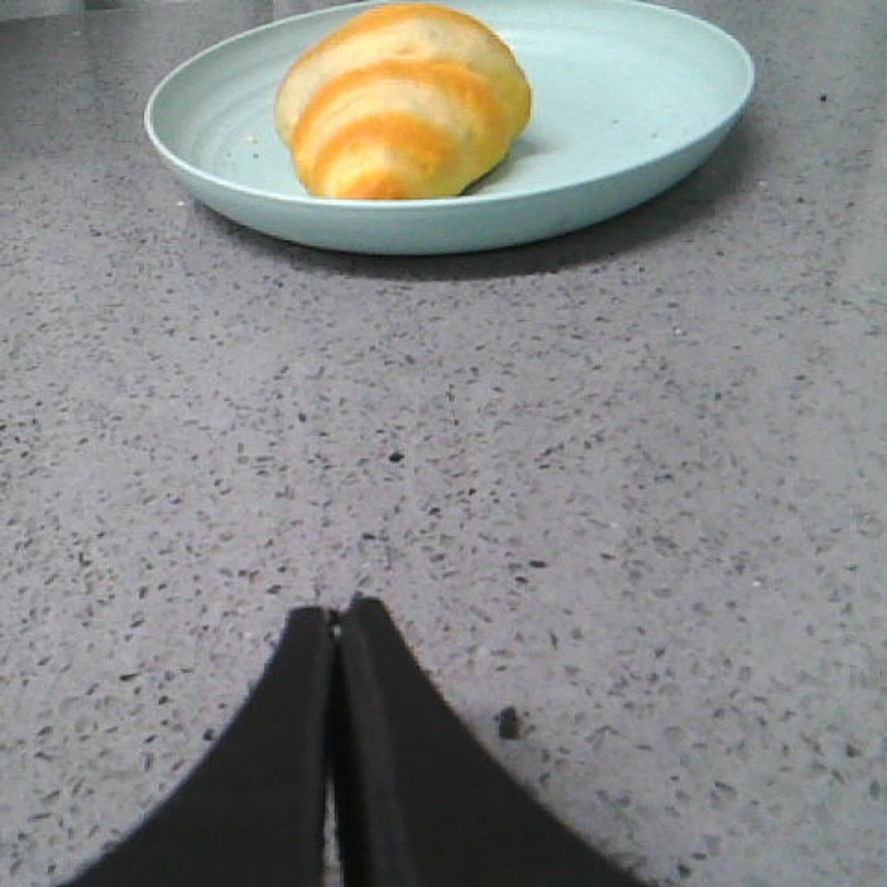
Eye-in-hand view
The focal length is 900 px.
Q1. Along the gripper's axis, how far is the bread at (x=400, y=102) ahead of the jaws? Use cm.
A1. 18.1 centimeters.

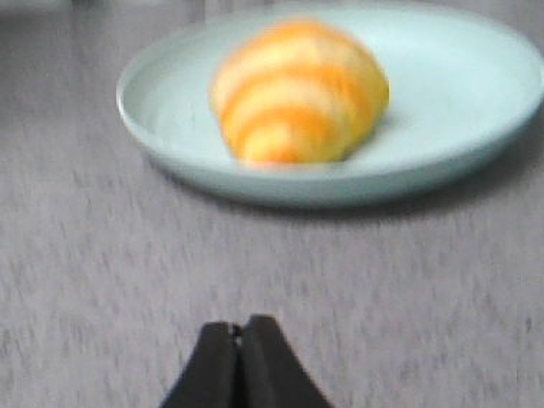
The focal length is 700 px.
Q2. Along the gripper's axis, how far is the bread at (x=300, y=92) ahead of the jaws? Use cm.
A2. 18.7 centimeters.

